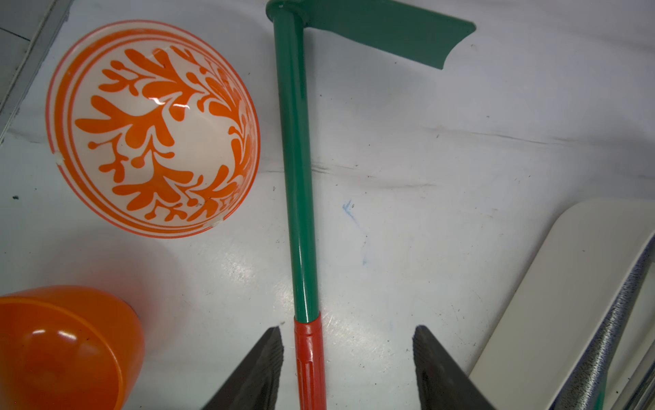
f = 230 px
Operator: width of the orange-patterned plate in cm? Round it.
Robot: 11 cm
Operator: Range to the orange-patterned plate in cm? Round it.
Robot: 16 cm
Operator: Please tell me the depth of the green shaft as seen from the camera. Answer in cm. Round it.
Robot: 16 cm
